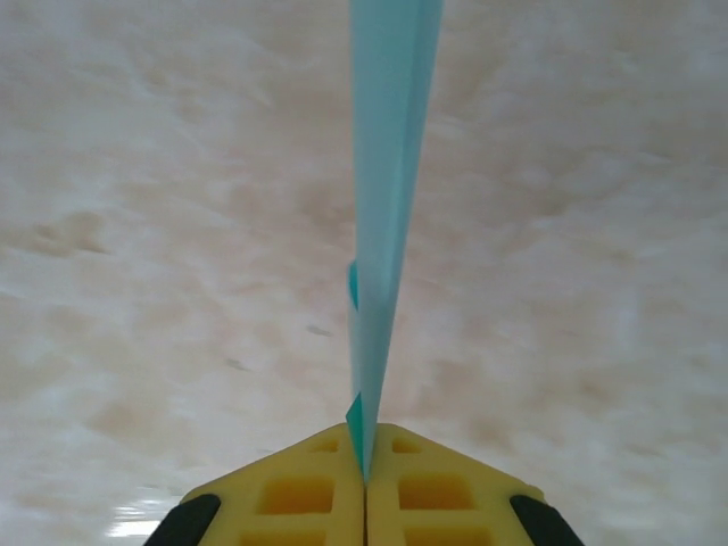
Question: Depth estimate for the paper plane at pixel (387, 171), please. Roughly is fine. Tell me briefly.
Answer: 0.28 meters or so.

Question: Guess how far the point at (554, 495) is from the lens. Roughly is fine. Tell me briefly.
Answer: 0.26 meters or so.

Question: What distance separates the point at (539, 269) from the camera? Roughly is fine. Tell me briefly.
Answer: Maybe 0.27 meters.

